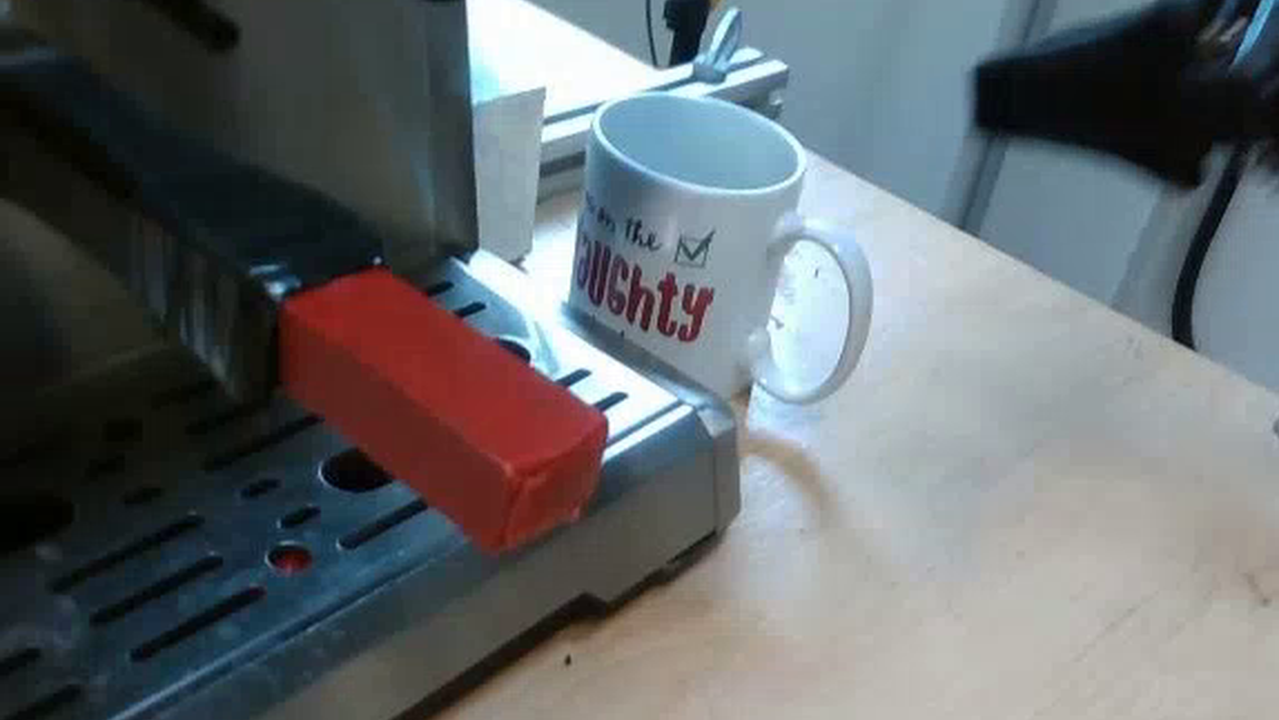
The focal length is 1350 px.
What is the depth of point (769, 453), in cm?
52.5
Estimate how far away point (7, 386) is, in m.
0.363
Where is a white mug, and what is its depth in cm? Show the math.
Position in the image: (691, 239)
Endpoints: (579, 229), (868, 266)
Size in the image = sqrt((868 - 579)^2 + (266 - 229)^2) = 291 px
Real size: about 10.7 cm
Distance from the camera = focal length * real size / size in the image = 1350 * 10.7 / 291 = 49.6 cm
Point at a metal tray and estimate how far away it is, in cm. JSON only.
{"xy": [647, 473], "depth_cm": 41.2}
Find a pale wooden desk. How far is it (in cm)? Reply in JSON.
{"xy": [957, 663], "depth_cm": 45.4}
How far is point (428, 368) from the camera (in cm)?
18.9
